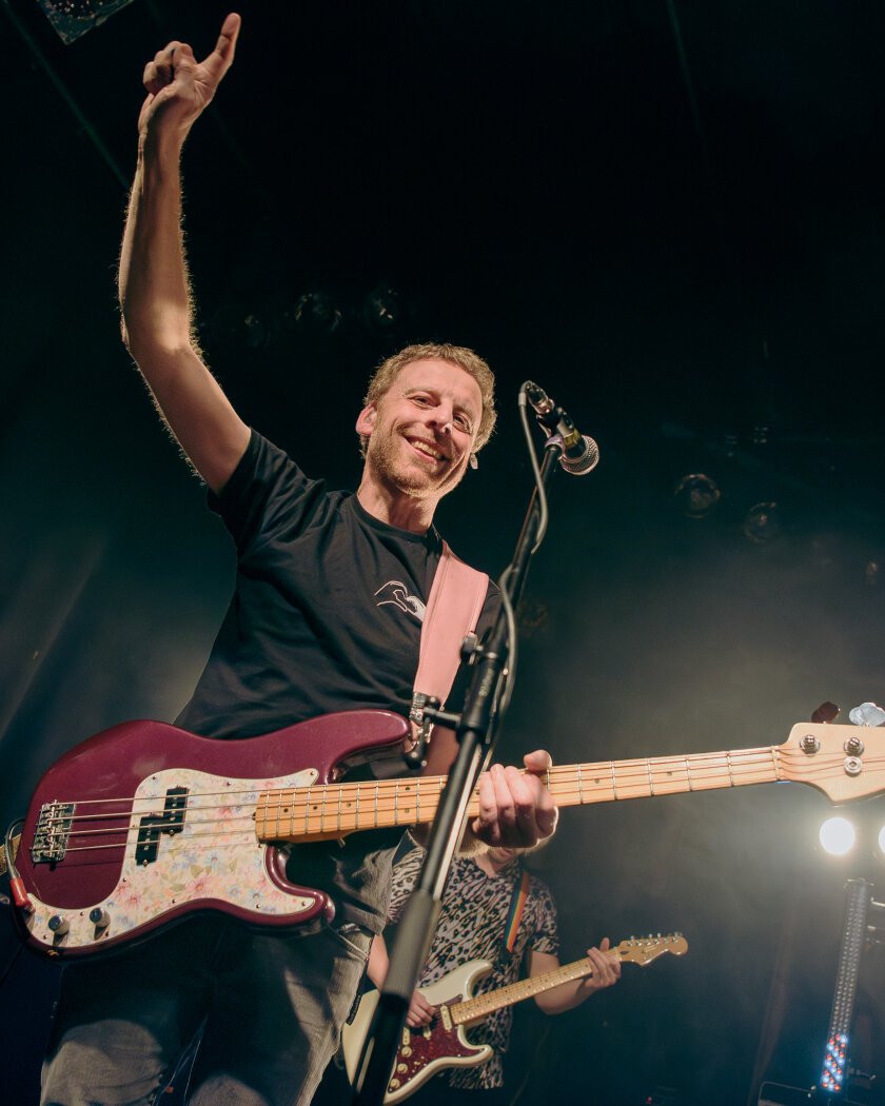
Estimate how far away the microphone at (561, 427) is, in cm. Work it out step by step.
Edges: (530, 381), (582, 475)
True size across the view ≈ 31.8 cm
Size in the image = √((582 − 530)² + (475 − 381)²) = 107 px
Focal length ≈ 620 px
Distance = focal length × true size ÷ size in the image = 620 × 31.8 ÷ 107 = 184.3 cm
